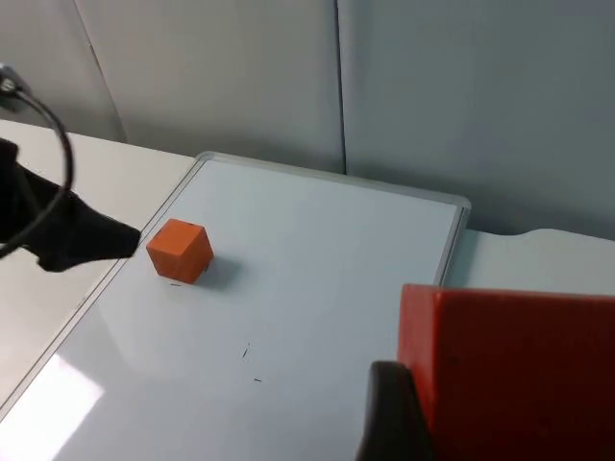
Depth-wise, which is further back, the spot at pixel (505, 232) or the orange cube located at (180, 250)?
the spot at pixel (505, 232)
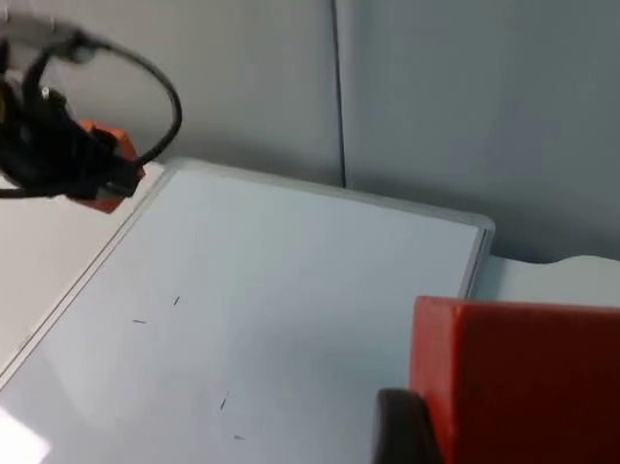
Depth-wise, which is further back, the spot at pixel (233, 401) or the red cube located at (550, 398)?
the spot at pixel (233, 401)
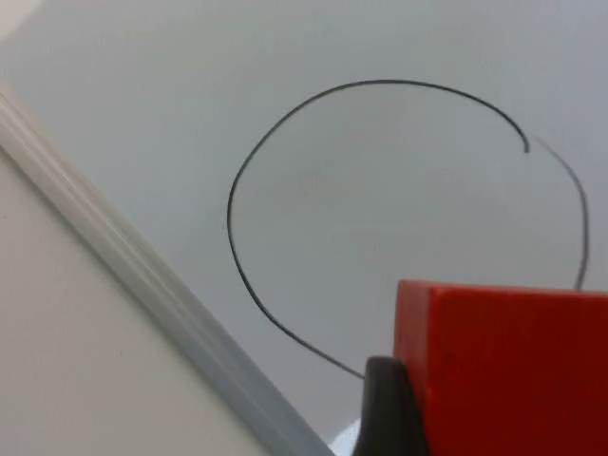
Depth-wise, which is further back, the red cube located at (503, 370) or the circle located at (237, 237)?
the circle
